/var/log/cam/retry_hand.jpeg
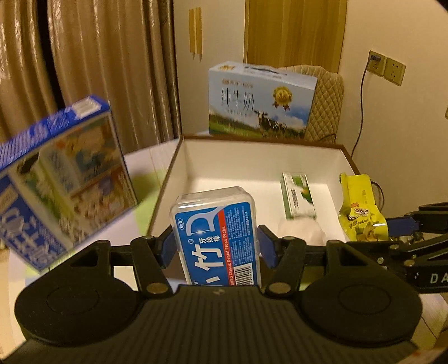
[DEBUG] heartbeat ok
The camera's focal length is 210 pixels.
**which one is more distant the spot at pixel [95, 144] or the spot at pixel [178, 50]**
spot at pixel [178, 50]

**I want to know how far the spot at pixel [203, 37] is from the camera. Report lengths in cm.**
74.5

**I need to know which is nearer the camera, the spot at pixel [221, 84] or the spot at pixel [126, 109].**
spot at pixel [221, 84]

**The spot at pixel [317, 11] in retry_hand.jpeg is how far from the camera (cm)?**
51.9

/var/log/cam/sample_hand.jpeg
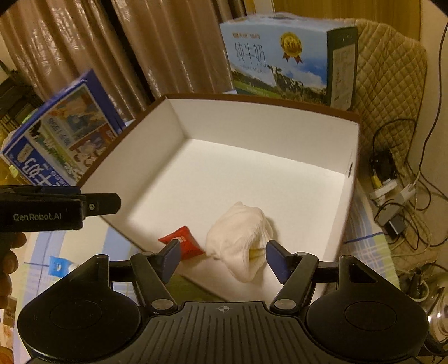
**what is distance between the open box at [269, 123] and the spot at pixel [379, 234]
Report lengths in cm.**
23.5

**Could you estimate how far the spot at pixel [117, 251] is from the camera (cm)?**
32.4

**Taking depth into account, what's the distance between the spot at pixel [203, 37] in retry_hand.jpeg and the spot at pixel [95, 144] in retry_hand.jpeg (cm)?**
73.0

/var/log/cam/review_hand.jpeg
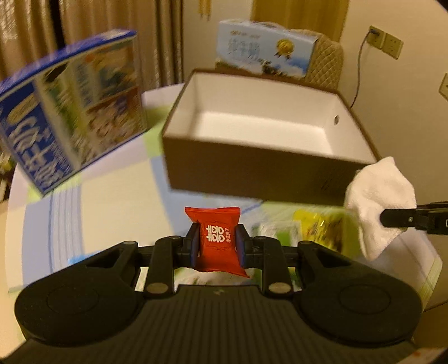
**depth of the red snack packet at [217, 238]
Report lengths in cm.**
14.2

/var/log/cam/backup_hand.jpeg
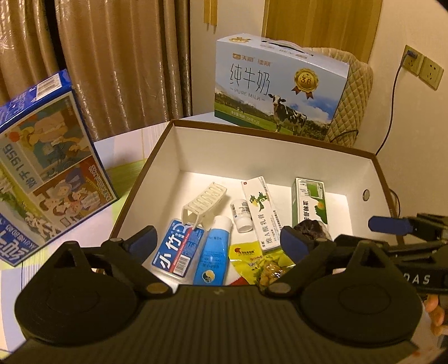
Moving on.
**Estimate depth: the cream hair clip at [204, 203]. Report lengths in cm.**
29.5

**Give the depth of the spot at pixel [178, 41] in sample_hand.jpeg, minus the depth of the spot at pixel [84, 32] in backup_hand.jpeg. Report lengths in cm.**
26.6

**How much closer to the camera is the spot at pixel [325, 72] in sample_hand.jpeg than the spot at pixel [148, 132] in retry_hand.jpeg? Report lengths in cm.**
117.9

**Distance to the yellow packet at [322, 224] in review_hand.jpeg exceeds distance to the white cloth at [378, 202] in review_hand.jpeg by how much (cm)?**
13.0

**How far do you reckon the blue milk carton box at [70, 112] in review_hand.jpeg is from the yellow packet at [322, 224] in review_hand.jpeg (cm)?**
45.8

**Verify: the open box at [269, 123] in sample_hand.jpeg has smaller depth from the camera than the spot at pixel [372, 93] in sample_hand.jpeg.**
yes

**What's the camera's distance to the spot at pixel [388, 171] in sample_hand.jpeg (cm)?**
57.9

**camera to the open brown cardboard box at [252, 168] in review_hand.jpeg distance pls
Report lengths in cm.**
28.6

